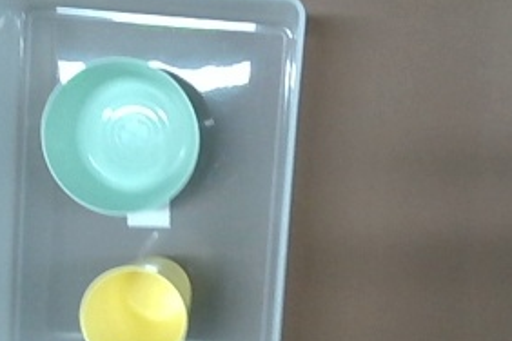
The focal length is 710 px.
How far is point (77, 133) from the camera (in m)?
0.58
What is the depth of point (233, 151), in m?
0.58
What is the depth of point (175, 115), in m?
0.58
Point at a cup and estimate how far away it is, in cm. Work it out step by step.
Pixel: (133, 309)
Endpoints: (80, 313), (187, 313)
Size in the image = 187 - 80 = 107 px
Real size: about 8.2 cm
Distance = focal length * real size / size in the image = 710 * 8.2 / 107 = 54.4 cm
